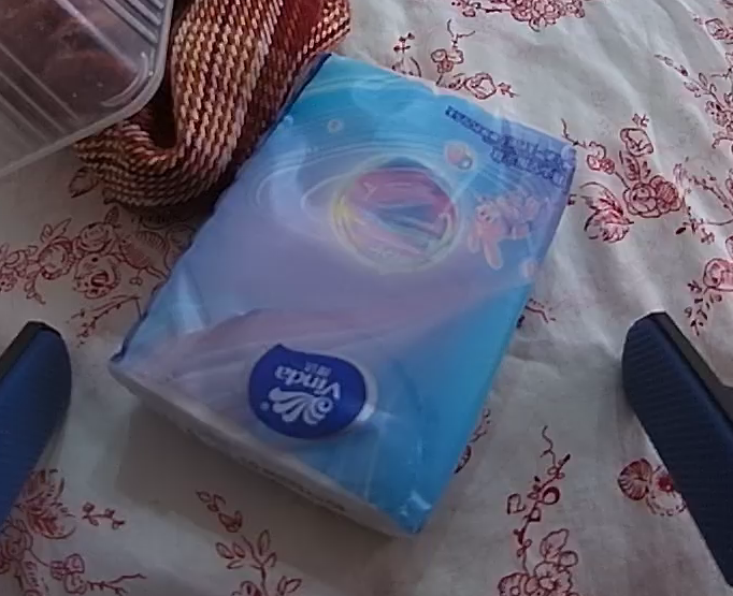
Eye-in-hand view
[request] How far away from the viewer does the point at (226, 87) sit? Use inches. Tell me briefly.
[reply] Maybe 4.4 in.
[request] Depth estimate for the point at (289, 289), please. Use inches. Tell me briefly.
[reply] Maybe 3.9 in.
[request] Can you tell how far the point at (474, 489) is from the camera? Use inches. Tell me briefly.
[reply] It's 4.3 in away.
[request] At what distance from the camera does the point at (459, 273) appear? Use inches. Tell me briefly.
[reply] 4.0 in from the camera.
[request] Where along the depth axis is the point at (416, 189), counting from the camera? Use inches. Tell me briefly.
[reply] About 4.2 in.
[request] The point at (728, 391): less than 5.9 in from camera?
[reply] yes
